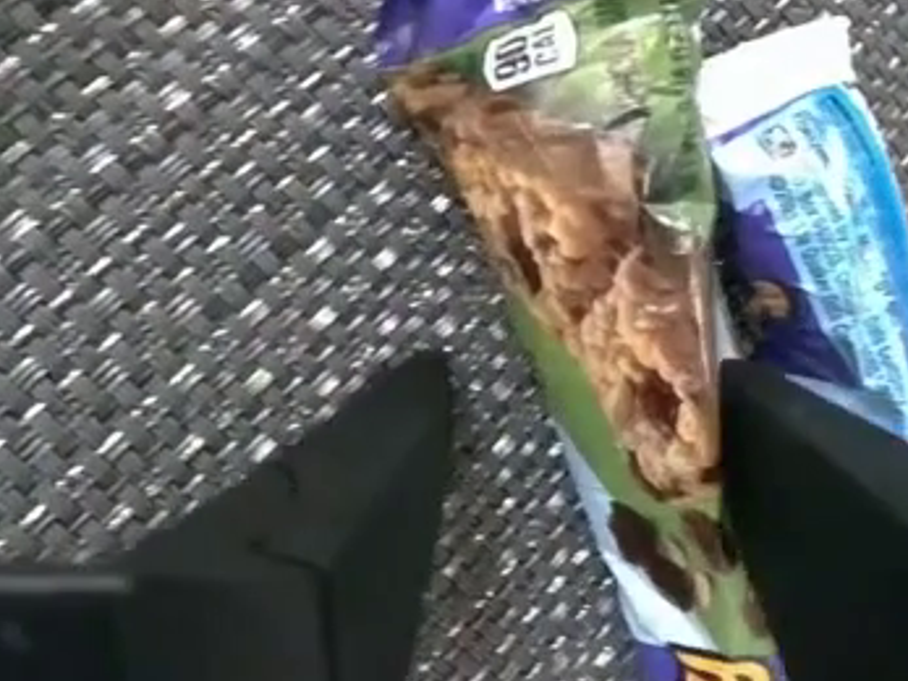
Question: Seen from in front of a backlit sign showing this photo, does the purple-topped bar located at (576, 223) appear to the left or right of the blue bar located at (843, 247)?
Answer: Left.

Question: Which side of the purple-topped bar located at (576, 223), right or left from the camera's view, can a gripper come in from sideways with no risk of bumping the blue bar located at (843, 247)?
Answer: Left.

